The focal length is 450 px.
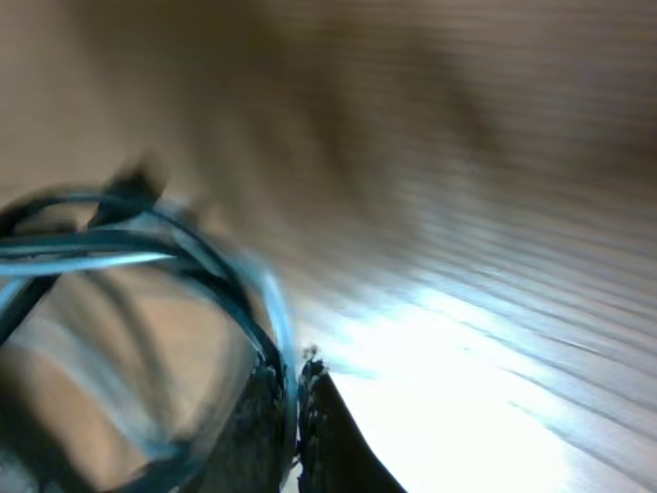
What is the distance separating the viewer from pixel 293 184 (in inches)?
7.10

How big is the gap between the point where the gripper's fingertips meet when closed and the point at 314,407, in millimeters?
22

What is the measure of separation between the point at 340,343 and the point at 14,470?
1.087 feet

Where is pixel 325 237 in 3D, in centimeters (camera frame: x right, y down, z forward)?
(-0.2, -0.4, 17.7)

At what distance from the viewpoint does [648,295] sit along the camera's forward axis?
13.1 cm

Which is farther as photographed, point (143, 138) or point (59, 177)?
point (59, 177)

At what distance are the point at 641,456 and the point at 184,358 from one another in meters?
0.194

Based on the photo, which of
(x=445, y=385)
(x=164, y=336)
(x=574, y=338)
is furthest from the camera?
(x=164, y=336)

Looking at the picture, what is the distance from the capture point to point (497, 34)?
0.137m

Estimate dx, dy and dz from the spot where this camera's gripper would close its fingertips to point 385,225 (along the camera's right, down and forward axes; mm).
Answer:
(30, -42, 70)

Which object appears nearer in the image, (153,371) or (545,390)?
(545,390)

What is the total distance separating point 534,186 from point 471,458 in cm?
9.7

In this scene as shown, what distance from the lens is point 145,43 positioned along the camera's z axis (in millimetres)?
207

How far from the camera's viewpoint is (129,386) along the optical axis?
267mm

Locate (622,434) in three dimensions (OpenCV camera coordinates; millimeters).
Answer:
(86, 56, 140)

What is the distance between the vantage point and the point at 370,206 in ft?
0.544

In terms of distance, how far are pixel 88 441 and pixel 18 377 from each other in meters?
0.099

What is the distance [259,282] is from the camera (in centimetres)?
19.8

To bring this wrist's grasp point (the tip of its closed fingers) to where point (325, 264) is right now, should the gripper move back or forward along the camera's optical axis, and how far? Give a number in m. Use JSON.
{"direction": "forward", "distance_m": 0.085}

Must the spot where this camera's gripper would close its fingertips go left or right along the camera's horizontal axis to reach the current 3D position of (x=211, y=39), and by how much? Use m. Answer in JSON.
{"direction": "left", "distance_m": 0.041}

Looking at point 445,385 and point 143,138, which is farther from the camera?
point 143,138

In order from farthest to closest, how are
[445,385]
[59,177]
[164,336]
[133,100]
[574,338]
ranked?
[59,177] → [164,336] → [133,100] → [445,385] → [574,338]

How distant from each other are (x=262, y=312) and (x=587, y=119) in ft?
0.459

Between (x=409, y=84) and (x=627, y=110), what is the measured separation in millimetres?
61

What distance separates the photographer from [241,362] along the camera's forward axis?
21.3 centimetres

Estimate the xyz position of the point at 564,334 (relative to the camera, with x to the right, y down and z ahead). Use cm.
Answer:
(7.1, 2.7, 14.2)

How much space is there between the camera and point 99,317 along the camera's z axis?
26.9 centimetres
